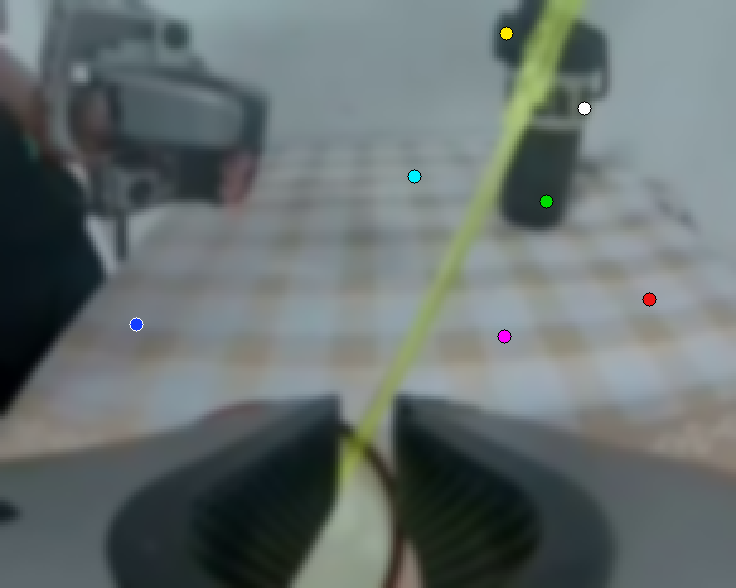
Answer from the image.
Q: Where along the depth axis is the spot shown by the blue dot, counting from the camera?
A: 290 millimeters
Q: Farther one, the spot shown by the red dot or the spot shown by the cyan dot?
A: the spot shown by the cyan dot
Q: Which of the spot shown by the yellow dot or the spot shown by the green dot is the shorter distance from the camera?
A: the spot shown by the yellow dot
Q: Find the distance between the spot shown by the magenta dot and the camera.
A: 265 millimeters
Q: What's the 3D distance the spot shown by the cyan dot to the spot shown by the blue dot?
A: 363 millimeters
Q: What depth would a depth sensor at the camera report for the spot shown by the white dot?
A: 280 millimeters
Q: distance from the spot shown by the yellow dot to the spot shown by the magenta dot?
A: 253 millimeters
